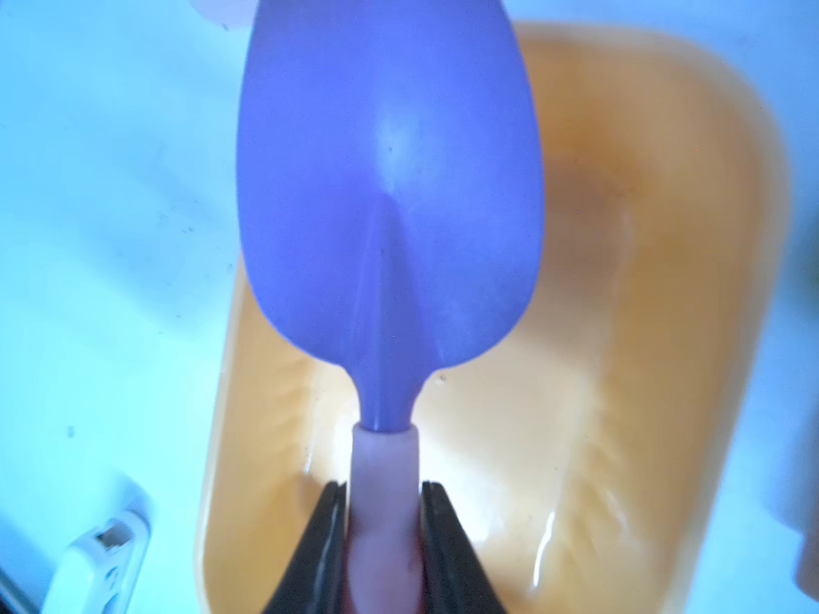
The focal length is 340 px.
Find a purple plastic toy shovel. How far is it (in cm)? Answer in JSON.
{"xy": [389, 150], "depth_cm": 8.4}
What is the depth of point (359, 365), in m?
0.083
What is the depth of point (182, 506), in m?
0.218
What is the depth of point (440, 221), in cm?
8.4
